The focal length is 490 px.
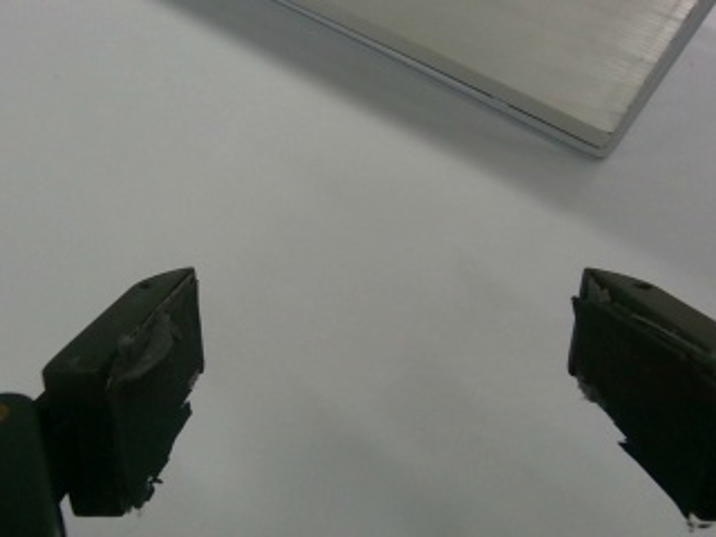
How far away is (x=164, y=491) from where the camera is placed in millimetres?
158

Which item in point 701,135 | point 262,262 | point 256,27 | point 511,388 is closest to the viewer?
point 511,388

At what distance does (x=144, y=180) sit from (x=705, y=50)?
1.082 feet

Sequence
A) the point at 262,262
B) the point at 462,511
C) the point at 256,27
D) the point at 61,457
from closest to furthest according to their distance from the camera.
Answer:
the point at 61,457 < the point at 462,511 < the point at 262,262 < the point at 256,27

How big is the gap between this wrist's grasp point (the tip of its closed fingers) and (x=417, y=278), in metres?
0.09

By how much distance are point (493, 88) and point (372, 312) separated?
14.1cm

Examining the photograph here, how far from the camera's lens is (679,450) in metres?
0.07

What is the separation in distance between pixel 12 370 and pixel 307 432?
0.367ft

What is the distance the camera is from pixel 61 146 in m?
0.23

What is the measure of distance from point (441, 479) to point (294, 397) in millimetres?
58

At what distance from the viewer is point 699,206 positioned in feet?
0.77

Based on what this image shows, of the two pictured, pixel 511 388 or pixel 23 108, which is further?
pixel 23 108

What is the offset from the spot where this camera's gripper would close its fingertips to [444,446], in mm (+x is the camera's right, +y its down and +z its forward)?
(24, 56, 58)

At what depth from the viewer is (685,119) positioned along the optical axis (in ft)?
0.87

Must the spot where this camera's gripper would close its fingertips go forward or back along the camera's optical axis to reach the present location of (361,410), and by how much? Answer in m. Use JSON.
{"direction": "forward", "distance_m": 0.063}

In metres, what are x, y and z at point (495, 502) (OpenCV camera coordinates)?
(0.046, 0.078, 0.162)

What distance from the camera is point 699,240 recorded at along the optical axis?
22.4 centimetres

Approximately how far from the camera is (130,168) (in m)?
0.23

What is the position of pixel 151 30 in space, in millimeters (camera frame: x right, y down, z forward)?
(-123, -142, 284)

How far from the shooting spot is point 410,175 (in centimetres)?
23.4

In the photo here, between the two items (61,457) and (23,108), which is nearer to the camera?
(61,457)

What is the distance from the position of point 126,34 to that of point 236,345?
0.21 m

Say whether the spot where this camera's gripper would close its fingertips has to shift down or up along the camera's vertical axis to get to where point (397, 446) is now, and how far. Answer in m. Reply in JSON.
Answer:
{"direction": "down", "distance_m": 0.055}

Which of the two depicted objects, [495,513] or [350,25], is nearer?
[495,513]

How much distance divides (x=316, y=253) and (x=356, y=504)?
0.323ft

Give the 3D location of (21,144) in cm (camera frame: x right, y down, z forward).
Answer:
(-16.5, -6.1, 23.1)

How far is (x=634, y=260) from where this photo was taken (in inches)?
8.51
